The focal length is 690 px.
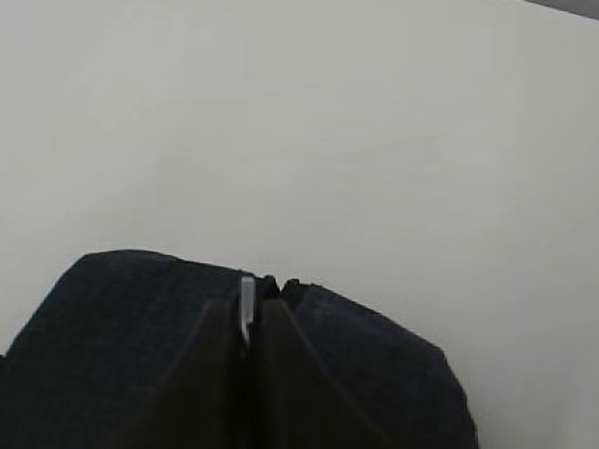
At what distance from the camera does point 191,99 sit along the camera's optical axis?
0.386 m

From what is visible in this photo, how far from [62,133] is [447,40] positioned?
0.728ft

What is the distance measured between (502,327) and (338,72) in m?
0.159

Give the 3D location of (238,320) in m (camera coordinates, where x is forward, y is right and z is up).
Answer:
(0.108, -0.010, -0.015)

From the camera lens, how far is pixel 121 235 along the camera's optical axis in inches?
14.24

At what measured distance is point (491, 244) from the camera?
344 mm

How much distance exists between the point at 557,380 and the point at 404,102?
0.156 meters

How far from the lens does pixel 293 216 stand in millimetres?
358

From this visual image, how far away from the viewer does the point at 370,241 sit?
35.0cm

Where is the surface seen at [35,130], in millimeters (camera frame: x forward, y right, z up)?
(388, -152, 54)

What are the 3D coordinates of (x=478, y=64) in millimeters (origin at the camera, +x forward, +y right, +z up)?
(377, 96, 86)

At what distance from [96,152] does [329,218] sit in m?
0.137

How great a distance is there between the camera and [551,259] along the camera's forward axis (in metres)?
0.339

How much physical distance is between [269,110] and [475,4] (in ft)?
0.421

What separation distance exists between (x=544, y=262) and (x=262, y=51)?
18.8 cm

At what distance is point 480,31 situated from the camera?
0.383 metres

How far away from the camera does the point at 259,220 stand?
359mm

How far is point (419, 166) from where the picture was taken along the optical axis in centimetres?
36.0
